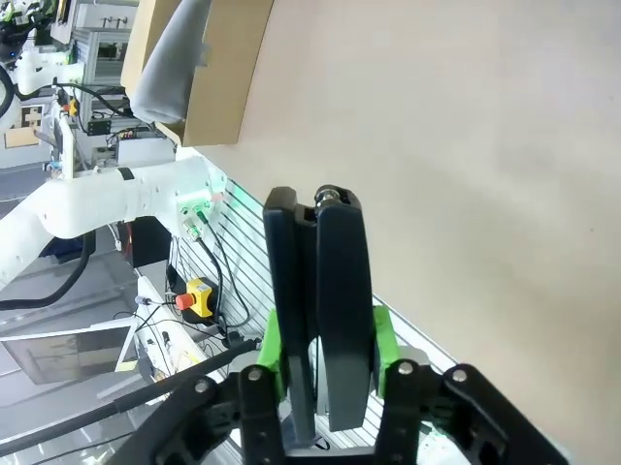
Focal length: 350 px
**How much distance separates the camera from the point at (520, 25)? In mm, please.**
204 mm

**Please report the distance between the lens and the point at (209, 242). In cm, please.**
80.8 cm

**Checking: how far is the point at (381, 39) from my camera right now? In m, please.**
0.290 m

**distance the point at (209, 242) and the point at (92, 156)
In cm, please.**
183.0 cm

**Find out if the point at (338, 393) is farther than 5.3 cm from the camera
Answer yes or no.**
Yes

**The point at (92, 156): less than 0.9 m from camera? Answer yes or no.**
No

